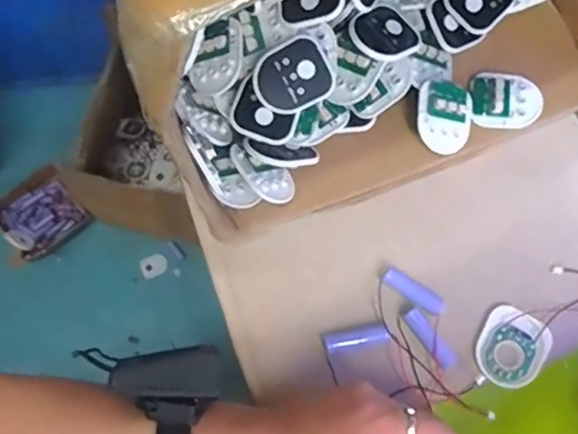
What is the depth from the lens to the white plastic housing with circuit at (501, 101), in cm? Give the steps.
Edge pixels: (471, 100), (543, 100)
True span across the line of sight ≈ 5.9 cm
Span in pixels = 543 - 471 = 72 px
Focal length ≈ 570 px
Depth = focal length × true span / span in pixels = 570 × 5.9 / 72 = 46.7 cm
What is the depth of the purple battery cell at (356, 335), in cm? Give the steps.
Edge pixels: (322, 343), (386, 329)
True span across the line of sight ≈ 4.9 cm
Span in pixels = √((386 - 322)² + (343 - 329)²) = 66 px
Depth = focal length × true span / span in pixels = 570 × 4.9 / 66 = 42.3 cm
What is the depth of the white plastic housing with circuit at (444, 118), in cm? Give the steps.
Edge pixels: (444, 80), (444, 156)
True span across the line of sight ≈ 6.0 cm
Span in pixels = 156 - 80 = 76 px
Depth = focal length × true span / span in pixels = 570 × 6.0 / 76 = 45.0 cm
